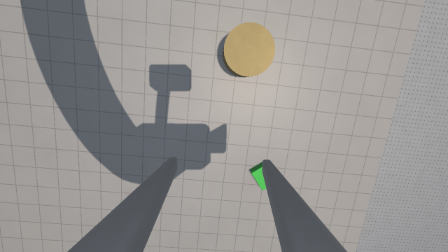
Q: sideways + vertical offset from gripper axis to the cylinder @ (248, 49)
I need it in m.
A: 0.03 meters to the right and 0.08 meters up.
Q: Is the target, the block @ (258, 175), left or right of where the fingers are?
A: Right, that's it.
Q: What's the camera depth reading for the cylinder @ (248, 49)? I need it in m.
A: Looks like 0.23 meters.
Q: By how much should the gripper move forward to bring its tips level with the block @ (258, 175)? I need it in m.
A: 0.12 meters along the approach axis.
